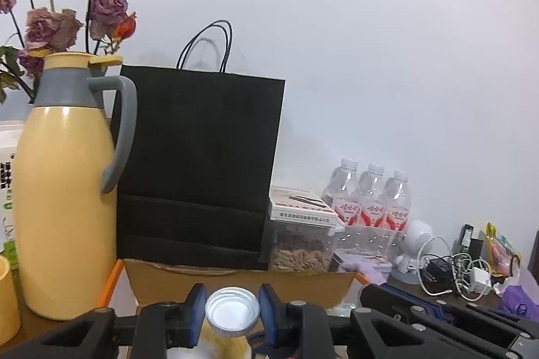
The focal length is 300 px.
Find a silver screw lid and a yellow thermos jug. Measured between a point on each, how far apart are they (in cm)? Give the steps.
Silver screw lid: pixel (232, 313), depth ≈ 12.9 cm
Yellow thermos jug: pixel (64, 207), depth ≈ 27.8 cm
Offset in the image plane ≈ 18.6 cm
Depth offset = 27.8 − 12.9 = 14.9 cm
Total distance = √(offset in the image plane² + depth offset²) = √(18.6² + 14.9²) = 23.8 cm
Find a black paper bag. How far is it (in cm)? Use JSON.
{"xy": [200, 167], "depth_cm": 43.3}
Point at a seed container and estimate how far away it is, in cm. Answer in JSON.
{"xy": [301, 247], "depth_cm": 45.8}
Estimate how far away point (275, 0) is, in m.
0.455
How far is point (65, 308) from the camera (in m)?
0.303
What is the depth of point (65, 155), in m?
0.269
